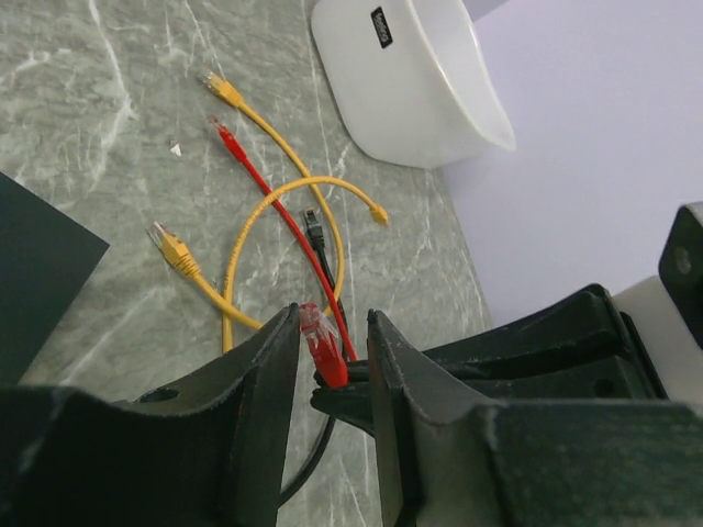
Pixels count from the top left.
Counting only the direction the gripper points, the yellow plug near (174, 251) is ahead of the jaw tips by 3.9 inches.
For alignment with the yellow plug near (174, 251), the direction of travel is left.
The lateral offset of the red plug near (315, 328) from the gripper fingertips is 0.3 inches left.
